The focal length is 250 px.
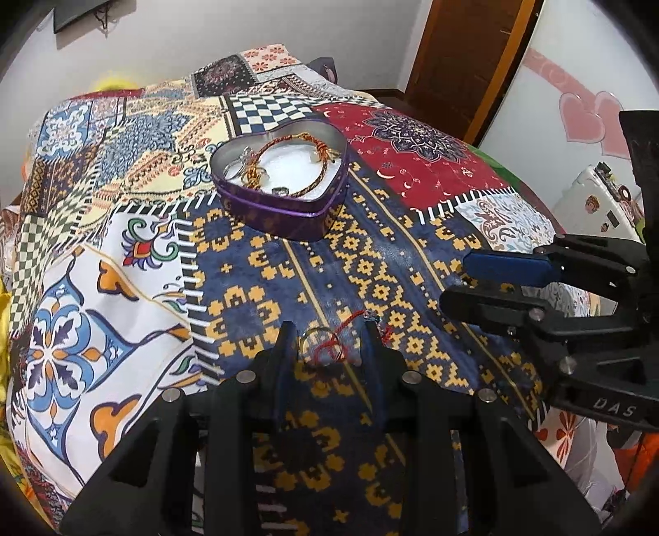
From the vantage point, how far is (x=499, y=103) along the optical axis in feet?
2.45

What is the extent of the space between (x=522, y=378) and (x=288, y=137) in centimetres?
22.8

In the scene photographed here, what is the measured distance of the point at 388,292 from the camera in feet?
0.47

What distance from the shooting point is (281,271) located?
0.483 ft

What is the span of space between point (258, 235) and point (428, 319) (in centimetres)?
11.7

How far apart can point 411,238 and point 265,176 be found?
107 millimetres

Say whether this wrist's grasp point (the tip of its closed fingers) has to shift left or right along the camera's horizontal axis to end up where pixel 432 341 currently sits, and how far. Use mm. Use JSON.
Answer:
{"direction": "right", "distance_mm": 55}

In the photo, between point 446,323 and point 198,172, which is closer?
point 446,323

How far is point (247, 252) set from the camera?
0.15 metres

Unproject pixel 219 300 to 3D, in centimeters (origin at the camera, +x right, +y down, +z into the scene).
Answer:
(-6.2, 1.9, 13.2)

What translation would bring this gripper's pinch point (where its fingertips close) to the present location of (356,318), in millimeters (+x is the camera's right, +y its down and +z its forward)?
(14, -7, 2)

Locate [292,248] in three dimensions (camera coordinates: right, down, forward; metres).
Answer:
(-0.024, -0.011, 0.156)

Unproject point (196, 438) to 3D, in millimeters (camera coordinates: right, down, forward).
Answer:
(-44, 57, 60)

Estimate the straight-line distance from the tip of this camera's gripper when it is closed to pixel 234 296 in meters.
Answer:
0.06

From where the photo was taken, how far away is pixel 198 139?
8.05 inches

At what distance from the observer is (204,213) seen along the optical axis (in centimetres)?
16.9

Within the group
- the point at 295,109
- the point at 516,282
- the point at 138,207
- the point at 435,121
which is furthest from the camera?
the point at 435,121

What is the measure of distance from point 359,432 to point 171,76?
57.97 inches

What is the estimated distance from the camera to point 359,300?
13.8cm

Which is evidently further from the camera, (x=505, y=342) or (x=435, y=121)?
(x=435, y=121)

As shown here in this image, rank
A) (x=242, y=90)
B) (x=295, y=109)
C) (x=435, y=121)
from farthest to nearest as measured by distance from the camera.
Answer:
(x=435, y=121) > (x=242, y=90) > (x=295, y=109)

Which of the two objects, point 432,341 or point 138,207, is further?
point 138,207

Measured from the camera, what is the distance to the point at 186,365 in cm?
9.6

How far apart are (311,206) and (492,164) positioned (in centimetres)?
25.7

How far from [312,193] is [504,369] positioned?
154 mm

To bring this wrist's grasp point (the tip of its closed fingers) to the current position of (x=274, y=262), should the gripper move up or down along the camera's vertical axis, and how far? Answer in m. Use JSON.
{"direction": "up", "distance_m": 0.037}

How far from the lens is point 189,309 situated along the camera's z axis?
12.7cm
